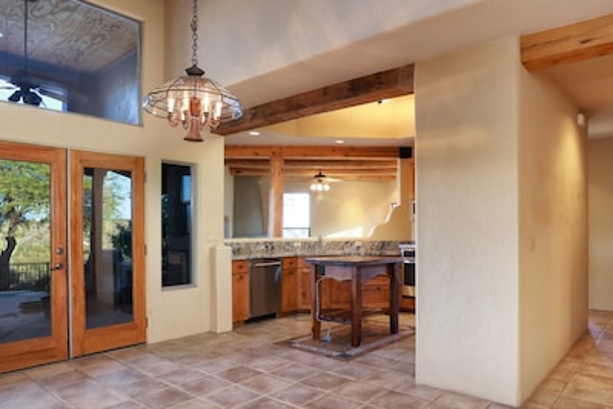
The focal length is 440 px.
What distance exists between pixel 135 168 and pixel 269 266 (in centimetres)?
223

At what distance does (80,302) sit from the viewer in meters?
4.38

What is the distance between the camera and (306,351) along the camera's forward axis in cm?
448

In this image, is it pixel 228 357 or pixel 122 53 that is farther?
pixel 122 53

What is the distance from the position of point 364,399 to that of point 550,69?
9.95 ft

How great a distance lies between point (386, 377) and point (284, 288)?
9.51ft

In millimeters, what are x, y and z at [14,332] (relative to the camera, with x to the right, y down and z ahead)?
(-2648, 1178, 3994)

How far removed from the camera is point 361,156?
25.4 ft

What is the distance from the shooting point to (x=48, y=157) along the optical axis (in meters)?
4.28

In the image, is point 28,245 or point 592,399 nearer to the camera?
point 592,399

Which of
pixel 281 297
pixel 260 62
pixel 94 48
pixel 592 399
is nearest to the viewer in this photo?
pixel 592 399

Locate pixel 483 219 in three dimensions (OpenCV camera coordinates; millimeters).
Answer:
(1316, 115, 3206)

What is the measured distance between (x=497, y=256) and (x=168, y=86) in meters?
2.59

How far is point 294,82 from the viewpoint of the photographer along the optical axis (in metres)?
4.25

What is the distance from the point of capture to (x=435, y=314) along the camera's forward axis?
3423 millimetres

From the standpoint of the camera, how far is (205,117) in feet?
10.2

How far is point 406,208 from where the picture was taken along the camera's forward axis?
298 inches

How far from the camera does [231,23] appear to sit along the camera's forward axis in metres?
4.40

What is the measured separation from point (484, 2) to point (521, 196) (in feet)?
4.35

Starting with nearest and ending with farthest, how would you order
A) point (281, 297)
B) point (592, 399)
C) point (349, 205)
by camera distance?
point (592, 399) → point (281, 297) → point (349, 205)

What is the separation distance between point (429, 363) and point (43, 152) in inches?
157

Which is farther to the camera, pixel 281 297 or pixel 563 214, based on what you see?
pixel 281 297

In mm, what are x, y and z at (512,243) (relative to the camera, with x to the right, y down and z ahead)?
(1470, 285, 3058)
